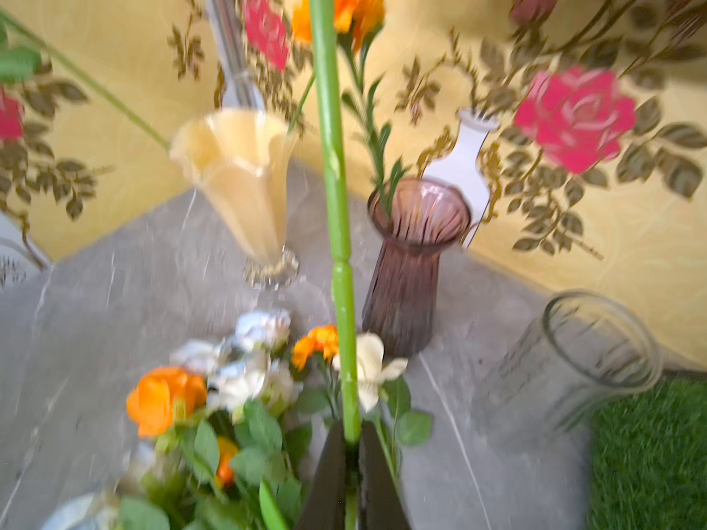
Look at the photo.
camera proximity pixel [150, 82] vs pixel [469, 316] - Pixel [469, 316]
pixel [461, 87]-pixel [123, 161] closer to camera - Pixel [461, 87]
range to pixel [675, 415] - 13.0 inches
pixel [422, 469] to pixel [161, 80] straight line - 29.7 inches
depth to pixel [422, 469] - 13.3 inches
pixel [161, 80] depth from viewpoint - 22.6 inches
